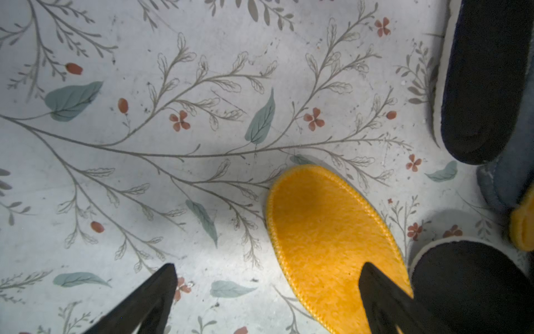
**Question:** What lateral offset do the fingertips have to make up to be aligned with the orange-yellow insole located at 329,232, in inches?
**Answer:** I'd say 1.7 in right.

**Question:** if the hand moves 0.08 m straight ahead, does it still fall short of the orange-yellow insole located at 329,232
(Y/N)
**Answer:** N.

